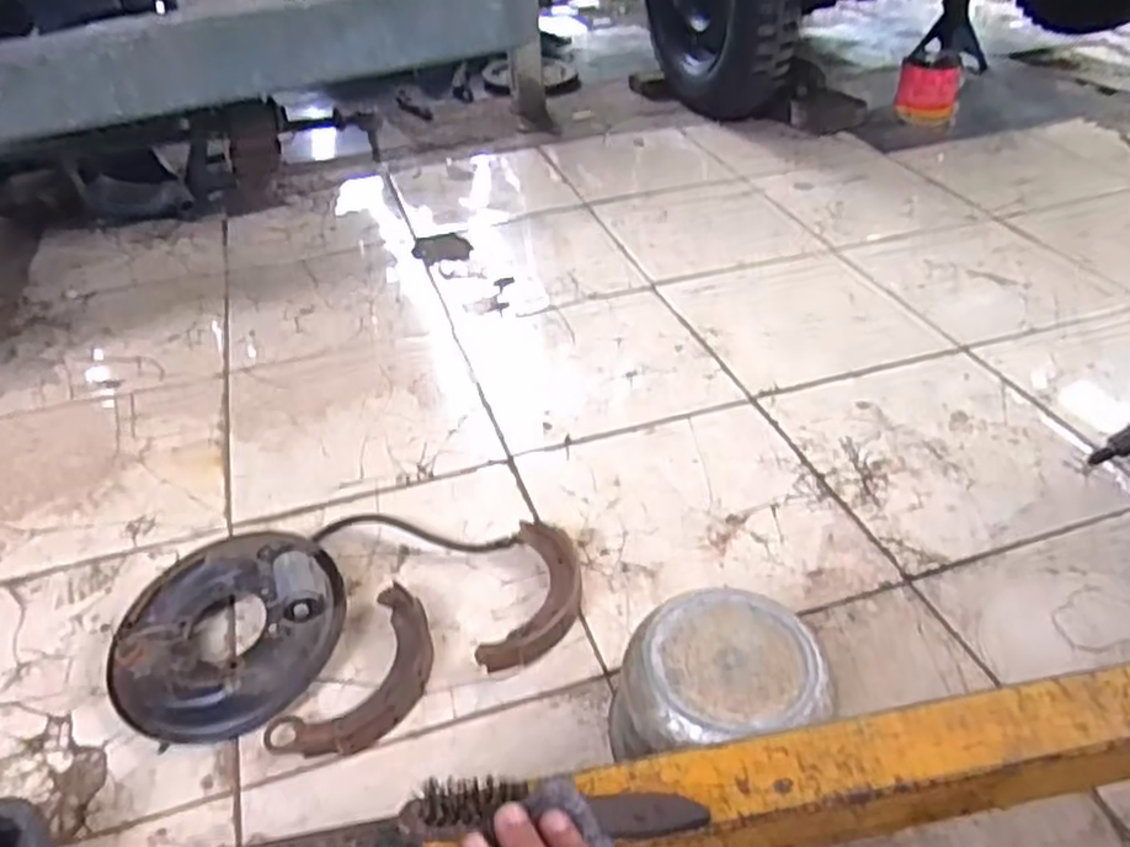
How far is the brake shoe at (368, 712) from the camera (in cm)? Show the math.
Opposite edges: (415, 596), (277, 754)
Physical span across the line of sight ≈ 23.7 cm
Apparent span = √((415 − 277)² + (754 − 596)²) = 210 px
Focal length ≈ 850 px
Distance = focal length × physical span ÷ apparent span = 850 × 23.7 ÷ 210 = 95.9 cm
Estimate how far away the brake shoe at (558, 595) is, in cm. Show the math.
Opposite edges: (544, 522), (492, 672)
Physical span across the line of sight ≈ 19.3 cm
Apparent span = √((544 − 492)² + (672 − 522)²) = 159 px
Distance = focal length × physical span ÷ apparent span = 850 × 19.3 ÷ 159 = 103.2 cm
